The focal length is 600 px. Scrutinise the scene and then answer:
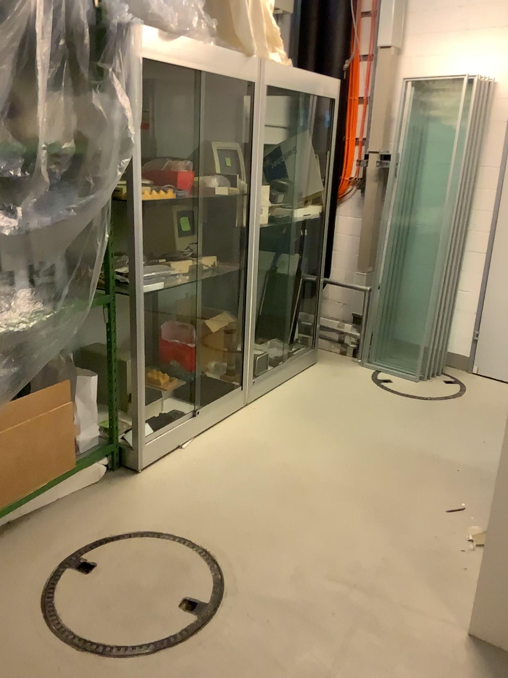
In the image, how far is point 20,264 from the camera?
226cm

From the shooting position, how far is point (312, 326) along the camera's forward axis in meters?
4.99

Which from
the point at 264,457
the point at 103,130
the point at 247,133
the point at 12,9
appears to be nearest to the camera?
the point at 12,9

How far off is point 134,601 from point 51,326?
1.06 m

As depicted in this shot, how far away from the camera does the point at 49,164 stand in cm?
226

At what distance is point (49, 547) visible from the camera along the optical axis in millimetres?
2401

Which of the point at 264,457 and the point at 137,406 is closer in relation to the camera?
the point at 137,406

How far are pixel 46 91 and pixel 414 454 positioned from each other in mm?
2470

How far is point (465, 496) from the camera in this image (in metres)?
2.86

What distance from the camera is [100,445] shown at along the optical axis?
2.89 metres

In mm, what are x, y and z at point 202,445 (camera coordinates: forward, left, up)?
(3275, 280, -578)

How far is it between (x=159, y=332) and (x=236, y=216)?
2.76 ft

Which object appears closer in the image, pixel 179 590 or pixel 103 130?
pixel 179 590

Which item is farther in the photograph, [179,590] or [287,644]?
[179,590]

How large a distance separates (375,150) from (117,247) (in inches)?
114

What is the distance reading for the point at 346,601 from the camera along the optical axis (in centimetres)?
218

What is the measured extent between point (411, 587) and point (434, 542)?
32 cm

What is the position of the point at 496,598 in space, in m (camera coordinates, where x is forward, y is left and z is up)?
(1.98, -0.79, -0.85)

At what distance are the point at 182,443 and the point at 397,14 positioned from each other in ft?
11.5

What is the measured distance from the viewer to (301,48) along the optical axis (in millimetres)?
4517

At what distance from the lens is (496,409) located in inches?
153

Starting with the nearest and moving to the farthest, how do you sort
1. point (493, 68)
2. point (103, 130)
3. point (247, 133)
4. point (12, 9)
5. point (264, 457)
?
point (12, 9), point (103, 130), point (264, 457), point (247, 133), point (493, 68)

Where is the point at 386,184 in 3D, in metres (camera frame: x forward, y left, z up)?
(4.52, -1.00, 1.16)
